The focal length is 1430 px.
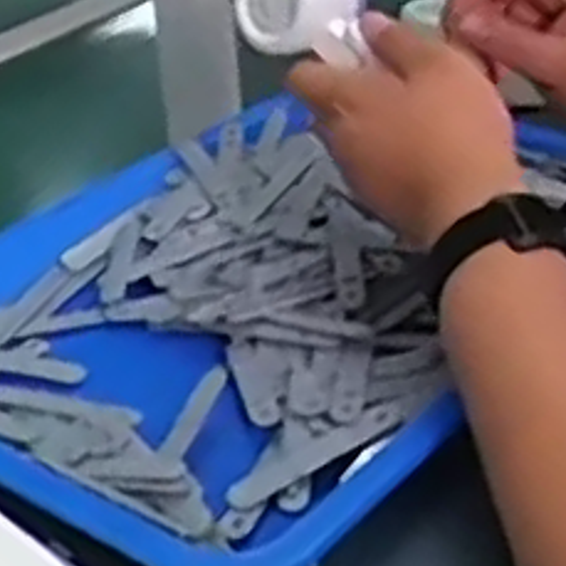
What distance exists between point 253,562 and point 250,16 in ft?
1.03

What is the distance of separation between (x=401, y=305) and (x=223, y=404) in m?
0.12

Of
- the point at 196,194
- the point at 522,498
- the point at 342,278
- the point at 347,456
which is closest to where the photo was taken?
the point at 522,498

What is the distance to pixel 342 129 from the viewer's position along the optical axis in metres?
0.75

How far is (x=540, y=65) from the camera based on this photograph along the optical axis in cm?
82.3

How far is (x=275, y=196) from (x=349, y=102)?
16.9cm

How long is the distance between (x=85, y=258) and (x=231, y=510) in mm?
271

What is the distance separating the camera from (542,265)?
25.40 inches

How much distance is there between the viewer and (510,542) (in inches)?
24.31

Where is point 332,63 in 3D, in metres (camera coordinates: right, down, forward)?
(0.027, -0.118, 0.763)

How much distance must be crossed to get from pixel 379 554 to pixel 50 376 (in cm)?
22.3

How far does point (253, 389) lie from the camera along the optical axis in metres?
0.76

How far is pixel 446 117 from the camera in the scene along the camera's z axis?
2.380 feet

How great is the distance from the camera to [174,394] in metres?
0.74

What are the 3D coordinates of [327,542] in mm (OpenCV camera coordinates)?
(19, 112, 642)

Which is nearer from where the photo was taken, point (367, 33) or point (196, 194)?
point (367, 33)

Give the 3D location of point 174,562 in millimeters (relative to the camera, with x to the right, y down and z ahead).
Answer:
(-46, 115, 607)

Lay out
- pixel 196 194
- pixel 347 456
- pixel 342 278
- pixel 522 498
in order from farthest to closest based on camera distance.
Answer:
pixel 196 194 > pixel 342 278 > pixel 347 456 > pixel 522 498

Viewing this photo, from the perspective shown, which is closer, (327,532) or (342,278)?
(327,532)

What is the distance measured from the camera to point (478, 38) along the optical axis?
77.2 centimetres

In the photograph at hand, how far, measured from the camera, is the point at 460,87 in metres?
0.71

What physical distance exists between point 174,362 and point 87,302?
93 mm

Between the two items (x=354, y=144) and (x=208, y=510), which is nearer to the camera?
(x=208, y=510)
